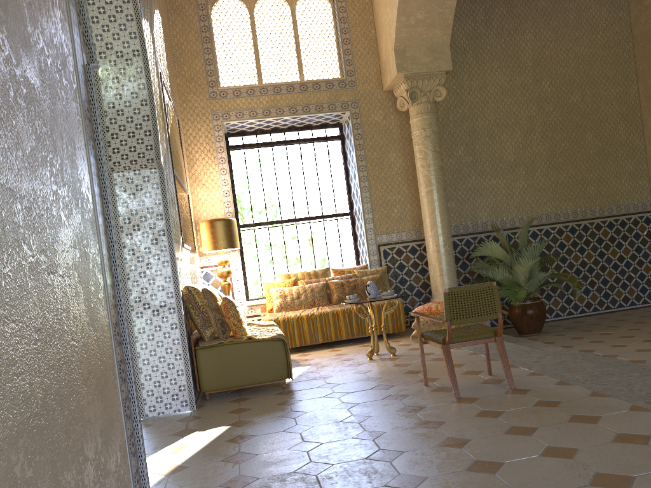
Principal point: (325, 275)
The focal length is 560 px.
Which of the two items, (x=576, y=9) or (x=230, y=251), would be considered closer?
(x=230, y=251)

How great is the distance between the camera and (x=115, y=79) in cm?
697

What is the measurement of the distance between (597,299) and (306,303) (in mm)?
7130

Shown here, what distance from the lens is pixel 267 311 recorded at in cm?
1174

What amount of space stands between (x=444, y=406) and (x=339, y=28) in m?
9.60

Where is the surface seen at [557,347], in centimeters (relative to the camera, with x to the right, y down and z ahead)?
(380, 117, 920)

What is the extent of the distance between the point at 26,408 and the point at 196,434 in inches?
165

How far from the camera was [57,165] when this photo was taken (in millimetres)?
2768

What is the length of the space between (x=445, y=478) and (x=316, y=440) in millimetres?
1594

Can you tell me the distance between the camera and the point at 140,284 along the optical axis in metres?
7.05

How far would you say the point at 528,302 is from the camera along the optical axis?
1154cm

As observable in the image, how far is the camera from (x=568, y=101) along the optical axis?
13.3m

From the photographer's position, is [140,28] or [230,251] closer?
[140,28]

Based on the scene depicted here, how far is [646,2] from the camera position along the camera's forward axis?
1302 centimetres

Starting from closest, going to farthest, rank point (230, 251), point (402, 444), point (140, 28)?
point (402, 444) → point (140, 28) → point (230, 251)

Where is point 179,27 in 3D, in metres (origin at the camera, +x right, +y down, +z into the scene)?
(-3.11, -5.29, 12.01)

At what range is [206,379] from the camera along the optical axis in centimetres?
753

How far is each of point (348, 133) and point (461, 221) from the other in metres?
3.29

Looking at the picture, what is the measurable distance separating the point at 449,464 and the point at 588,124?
462 inches

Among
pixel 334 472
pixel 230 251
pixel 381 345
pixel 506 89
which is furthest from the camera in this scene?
pixel 506 89

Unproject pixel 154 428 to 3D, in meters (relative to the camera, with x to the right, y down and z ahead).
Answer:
(-1.98, 1.77, 6.51)

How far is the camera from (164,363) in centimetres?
709

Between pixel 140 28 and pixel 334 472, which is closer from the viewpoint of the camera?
pixel 334 472
